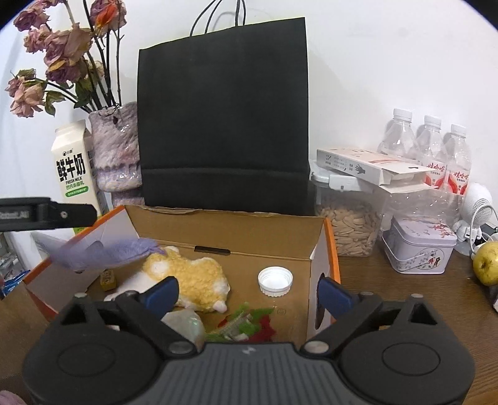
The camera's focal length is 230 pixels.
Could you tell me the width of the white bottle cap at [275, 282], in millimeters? 40 millimeters
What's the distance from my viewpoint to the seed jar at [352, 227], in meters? 0.300 meters
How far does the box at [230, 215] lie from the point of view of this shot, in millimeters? 313 millimeters
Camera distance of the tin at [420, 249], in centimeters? 25.5 centimeters
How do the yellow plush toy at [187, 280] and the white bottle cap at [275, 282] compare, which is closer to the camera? The yellow plush toy
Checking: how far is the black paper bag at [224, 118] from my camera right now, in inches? 10.6 inches
